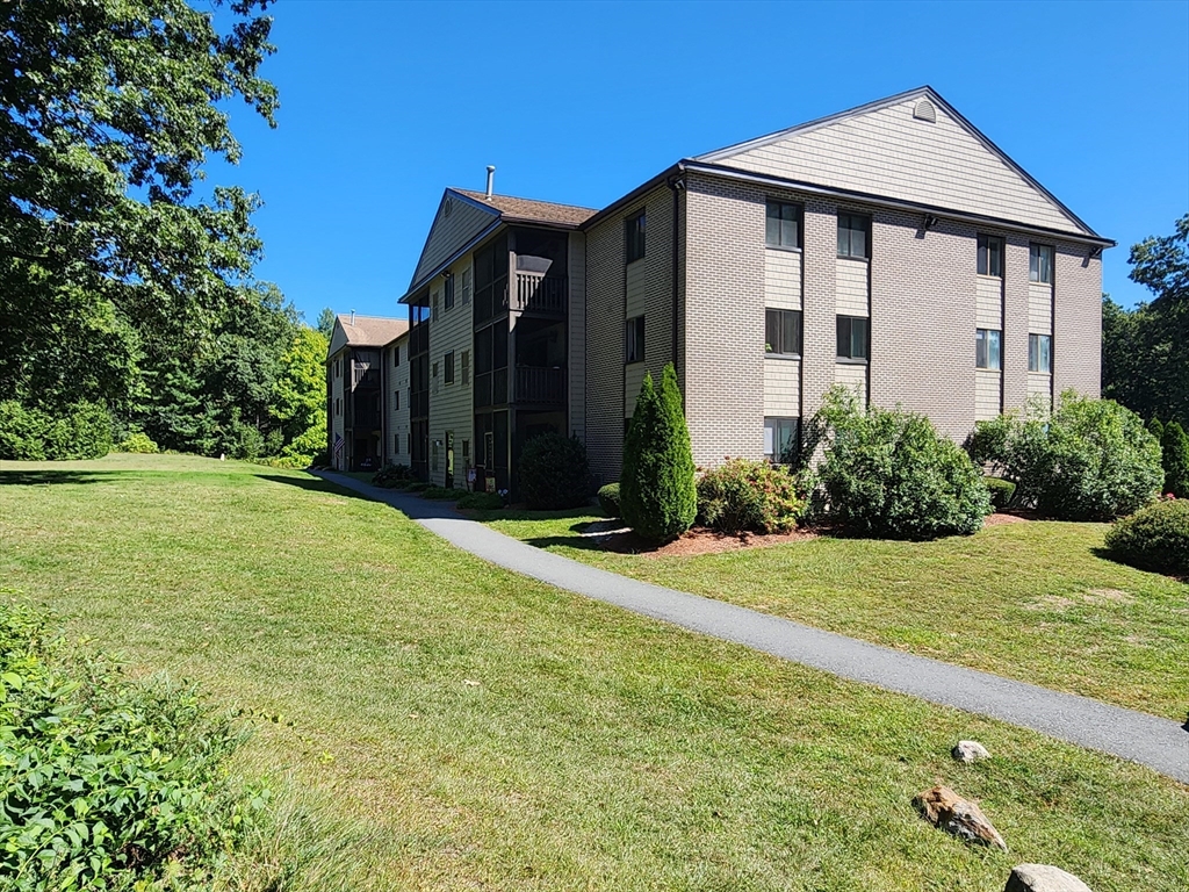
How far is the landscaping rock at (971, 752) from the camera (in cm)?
467.2
